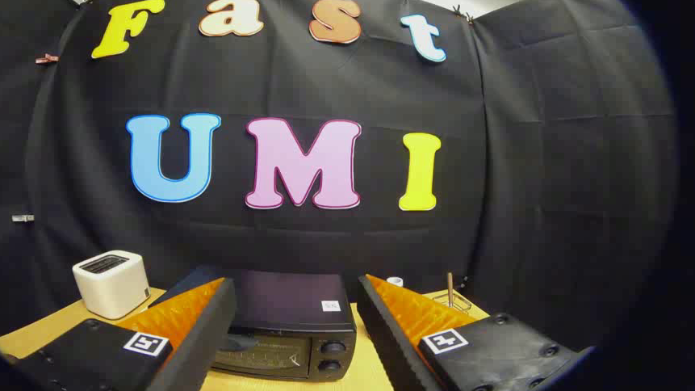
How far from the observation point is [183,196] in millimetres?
697

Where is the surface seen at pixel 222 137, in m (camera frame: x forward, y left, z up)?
(0.724, 0.379, 0.199)

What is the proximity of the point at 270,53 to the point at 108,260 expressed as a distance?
0.903 meters

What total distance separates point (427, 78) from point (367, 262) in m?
0.835

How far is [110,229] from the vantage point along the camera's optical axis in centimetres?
61.0

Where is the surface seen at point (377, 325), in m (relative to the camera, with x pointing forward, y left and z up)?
(0.109, -0.017, -0.070)

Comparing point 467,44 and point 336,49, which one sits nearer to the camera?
point 336,49

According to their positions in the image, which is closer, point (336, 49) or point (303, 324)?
point (303, 324)

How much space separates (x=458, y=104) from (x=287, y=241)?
0.899 meters

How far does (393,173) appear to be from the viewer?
0.905 metres

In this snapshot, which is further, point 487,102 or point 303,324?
point 487,102

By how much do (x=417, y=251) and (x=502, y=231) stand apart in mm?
404

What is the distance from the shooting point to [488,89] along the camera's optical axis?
39.59 inches

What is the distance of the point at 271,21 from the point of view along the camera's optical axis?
2.401ft

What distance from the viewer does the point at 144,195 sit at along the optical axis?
2.137ft

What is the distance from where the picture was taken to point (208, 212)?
28.60 inches

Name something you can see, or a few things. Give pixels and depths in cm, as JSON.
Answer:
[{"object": "small white sticker", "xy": [331, 305], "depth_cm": 41.8}, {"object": "thin wooden stick", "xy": [450, 288], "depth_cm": 61.3}, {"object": "black box-shaped toaster oven", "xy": [289, 333], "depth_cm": 33.0}, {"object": "white rounded slot toaster", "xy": [110, 283], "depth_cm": 40.4}]

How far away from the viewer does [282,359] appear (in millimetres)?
340
